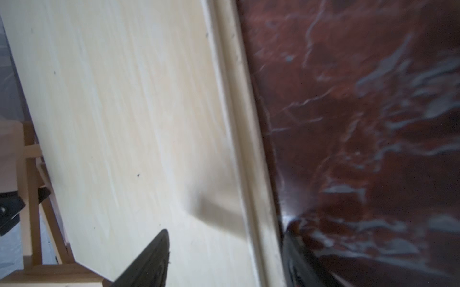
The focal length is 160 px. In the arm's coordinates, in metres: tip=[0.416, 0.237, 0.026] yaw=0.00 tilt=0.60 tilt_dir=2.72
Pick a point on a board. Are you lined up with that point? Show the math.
Board: pixel (151, 145)
Where the gripper would land if lowered straight down: (228, 232)
Offset right in the image ≈ -0.059 m
Offset up in the image ≈ 0.044 m
Image right, in the arm's axes = (cos(yaw), sin(yaw)) = (cos(0.00), sin(0.00)) = (1.000, 0.000)
Image up, in the arm's axes = (-sin(yaw), cos(yaw)) = (0.000, 1.000)
Move = offset right × image right + offset up × image up = -0.059 × (1.000, 0.000) + 0.044 × (0.000, 1.000) = (-0.059, 0.044) m
New position = tip + move = (0.416, 0.237) + (-0.059, 0.044) = (0.357, 0.281) m
Distance to move = √((-0.059)² + 0.044²) = 0.074 m
Lined up (within 0.02 m)? 0.074 ≥ 0.02, so no
